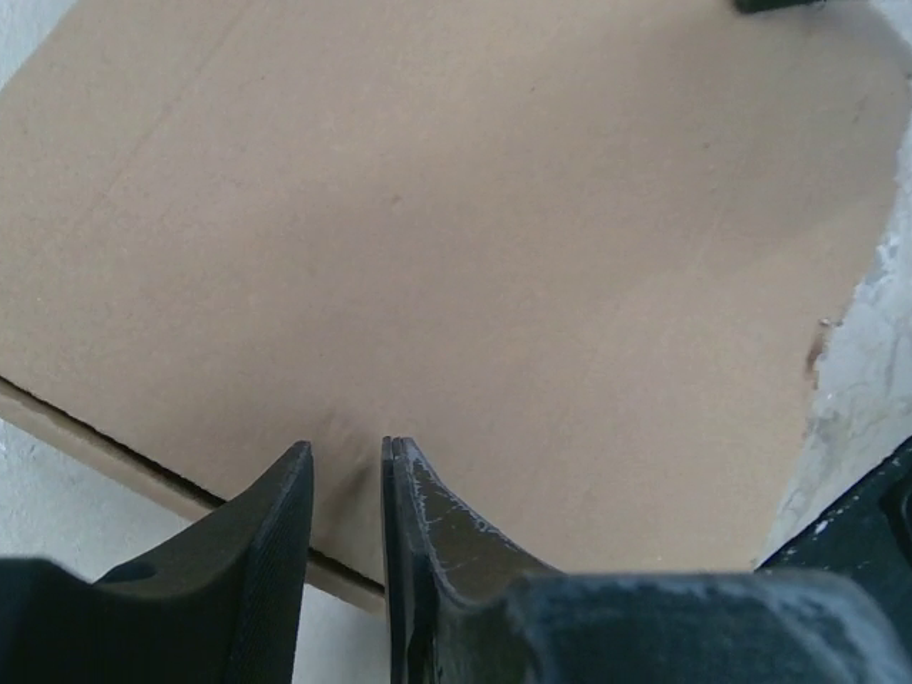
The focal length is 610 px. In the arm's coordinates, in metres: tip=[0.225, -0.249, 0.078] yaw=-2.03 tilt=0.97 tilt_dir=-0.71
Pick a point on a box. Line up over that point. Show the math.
Box: pixel (480, 227)
Spot straight below the gripper: (347, 446)
Gap right in the image ≈ 0.038 m
Gap up in the image ≈ 0.059 m
Image right, in the arm's axes = (cos(yaw), sin(yaw)) = (cos(-2.03), sin(-2.03)) = (-0.443, -0.896)
Image up, in the arm's axes = (-sin(yaw), cos(yaw)) = (0.896, -0.443)
Move = gap right × image right + gap up × image up = 0.038 × (-0.443, -0.896) + 0.059 × (0.896, -0.443) = (0.036, -0.060) m
Target = tip + move = (0.225, -0.249) + (0.036, -0.060) = (0.261, -0.309) m
Length of the move = √(0.036² + (-0.060)²) = 0.070 m
Lined up before the move (within 0.02 m)? 0.070 ≥ 0.02, so no
